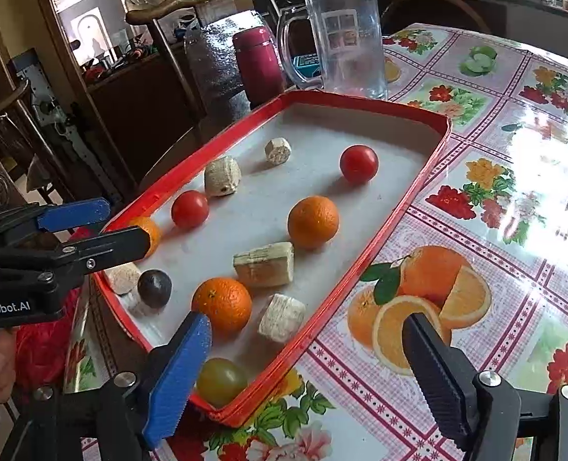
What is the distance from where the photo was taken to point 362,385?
145 millimetres

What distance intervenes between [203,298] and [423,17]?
5.973ft

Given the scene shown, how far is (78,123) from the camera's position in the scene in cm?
97.8

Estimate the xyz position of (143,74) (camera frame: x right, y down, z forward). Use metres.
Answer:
(-0.530, -0.579, 0.974)

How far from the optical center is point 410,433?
4.72 inches

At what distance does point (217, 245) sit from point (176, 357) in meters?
0.161

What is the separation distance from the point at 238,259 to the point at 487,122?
0.983 feet

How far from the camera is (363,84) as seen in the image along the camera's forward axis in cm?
32.3

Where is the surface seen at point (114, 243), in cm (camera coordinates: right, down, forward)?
(-8.7, 0.6, 14.3)

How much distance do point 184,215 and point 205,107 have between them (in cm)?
58.3

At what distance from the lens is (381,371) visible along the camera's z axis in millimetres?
148

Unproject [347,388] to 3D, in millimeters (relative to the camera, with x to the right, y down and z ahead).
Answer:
(32, 83, 146)

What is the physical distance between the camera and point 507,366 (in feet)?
0.410

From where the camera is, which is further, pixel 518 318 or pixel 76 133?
pixel 76 133

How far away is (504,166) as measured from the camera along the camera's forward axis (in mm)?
228

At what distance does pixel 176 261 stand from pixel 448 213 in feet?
0.707

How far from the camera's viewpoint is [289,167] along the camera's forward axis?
0.957 ft

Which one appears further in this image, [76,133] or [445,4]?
[445,4]

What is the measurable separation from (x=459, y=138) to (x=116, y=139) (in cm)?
119.3

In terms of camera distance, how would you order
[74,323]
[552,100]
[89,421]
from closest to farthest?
[89,421] < [74,323] < [552,100]

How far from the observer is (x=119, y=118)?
1031mm

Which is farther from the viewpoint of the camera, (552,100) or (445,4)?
(445,4)

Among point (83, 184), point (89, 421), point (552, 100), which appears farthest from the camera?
point (83, 184)
